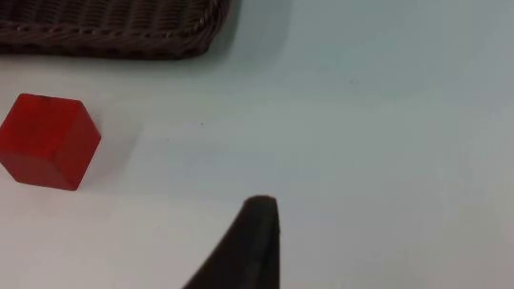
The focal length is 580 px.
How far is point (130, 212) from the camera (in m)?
0.42
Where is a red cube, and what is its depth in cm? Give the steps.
Location: (49, 140)
Opposite edges: (42, 186), (55, 97)
Apparent size = sqrt((55 - 42)^2 + (186 - 97)^2) = 90 px
Real size ≈ 6.6 cm
Depth = focal length * real size / apparent size = 580 * 6.6 / 90 = 42.5 cm
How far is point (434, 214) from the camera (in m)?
0.41
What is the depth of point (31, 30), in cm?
45.3
